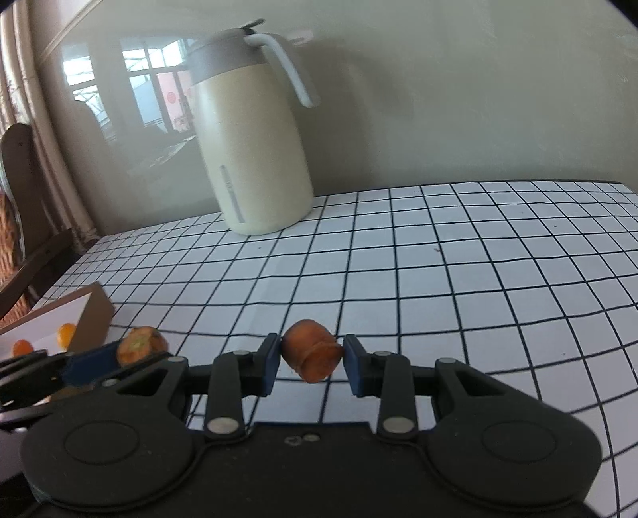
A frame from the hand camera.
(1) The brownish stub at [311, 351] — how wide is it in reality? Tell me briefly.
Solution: 2.9 cm
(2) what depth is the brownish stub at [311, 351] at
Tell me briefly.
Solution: I'd say 12.7 cm.
